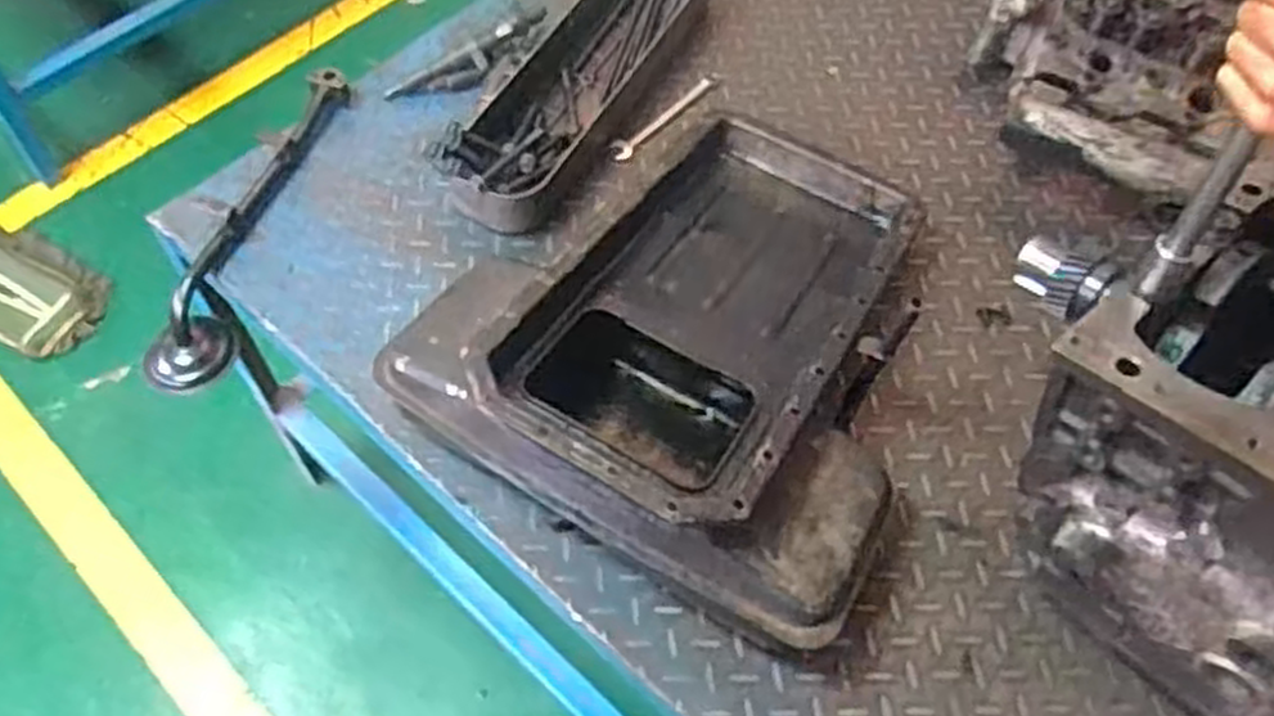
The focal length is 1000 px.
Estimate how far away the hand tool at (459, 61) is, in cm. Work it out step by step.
Opposite edges: (392, 100), (545, 8)
Real size parallel to the image plane ≈ 20.5 cm
Apparent size = √((545 - 392)² + (100 - 8)²) = 179 px
Distance from the camera = focal length × real size / apparent size = 1000 × 20.5 / 179 = 114.5 cm
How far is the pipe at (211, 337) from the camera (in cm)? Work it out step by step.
Opposite edges: (321, 69), (174, 391)
Real size parallel to the image plane ≈ 38.1 cm
Apparent size = √((321 - 174)² + (391 - 69)²) = 354 px
Distance from the camera = focal length × real size / apparent size = 1000 × 38.1 / 354 = 107.6 cm
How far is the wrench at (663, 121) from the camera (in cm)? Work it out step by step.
Opposite edges: (613, 160), (714, 75)
Real size parallel to the image plane ≈ 15.0 cm
Apparent size = √((714 - 613)² + (160 - 75)²) = 132 px
Distance from the camera = focal length × real size / apparent size = 1000 × 15.0 / 132 = 113.6 cm
